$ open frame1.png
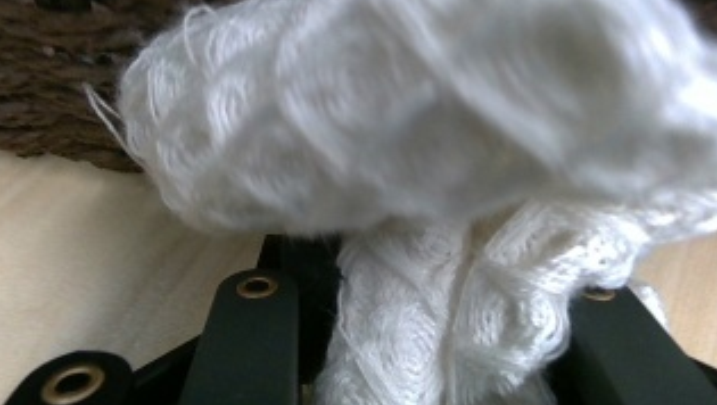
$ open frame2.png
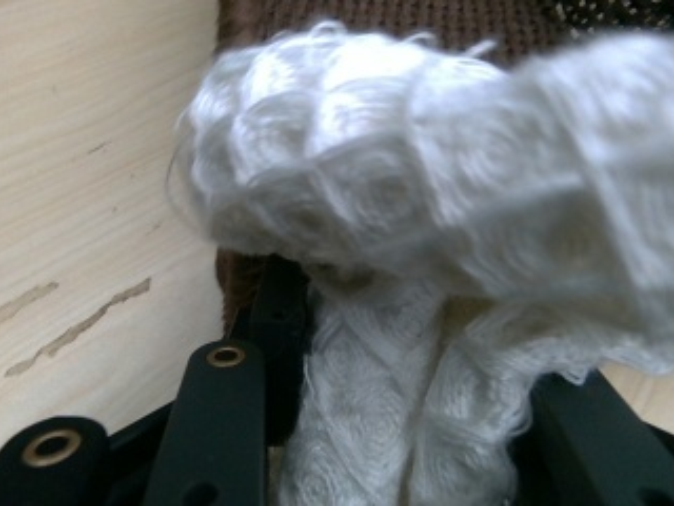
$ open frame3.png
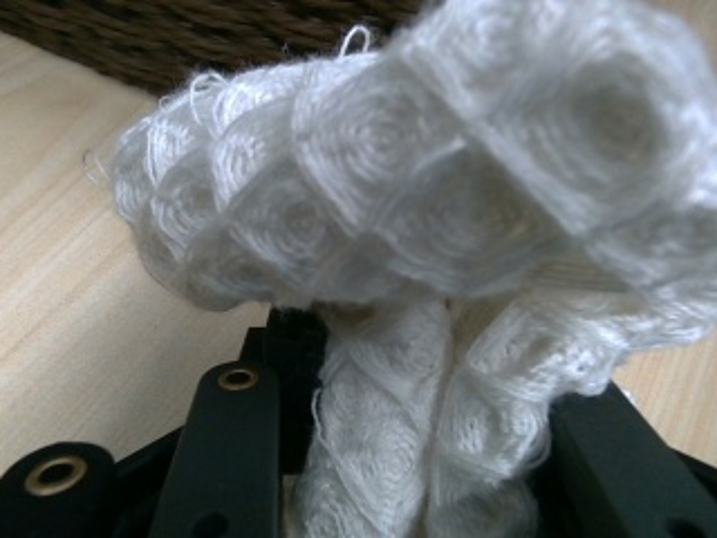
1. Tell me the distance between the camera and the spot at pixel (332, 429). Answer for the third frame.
71 millimetres
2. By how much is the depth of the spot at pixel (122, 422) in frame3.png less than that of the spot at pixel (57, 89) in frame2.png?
122 millimetres
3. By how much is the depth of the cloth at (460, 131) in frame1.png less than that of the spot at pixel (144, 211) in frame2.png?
154 millimetres
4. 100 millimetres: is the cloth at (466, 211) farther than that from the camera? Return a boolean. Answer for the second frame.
false
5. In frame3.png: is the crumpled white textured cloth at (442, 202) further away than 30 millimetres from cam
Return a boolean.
true
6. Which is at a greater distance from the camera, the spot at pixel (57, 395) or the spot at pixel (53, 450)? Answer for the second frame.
the spot at pixel (57, 395)
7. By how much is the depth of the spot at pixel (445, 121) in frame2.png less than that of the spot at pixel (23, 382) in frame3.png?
65 millimetres
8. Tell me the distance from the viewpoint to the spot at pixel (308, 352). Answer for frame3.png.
74 millimetres
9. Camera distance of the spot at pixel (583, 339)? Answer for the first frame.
65 millimetres
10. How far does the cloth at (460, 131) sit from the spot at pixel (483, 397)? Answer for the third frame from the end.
37 millimetres
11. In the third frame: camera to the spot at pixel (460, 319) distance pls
68 millimetres
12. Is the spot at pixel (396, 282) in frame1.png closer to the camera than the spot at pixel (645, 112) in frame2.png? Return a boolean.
false
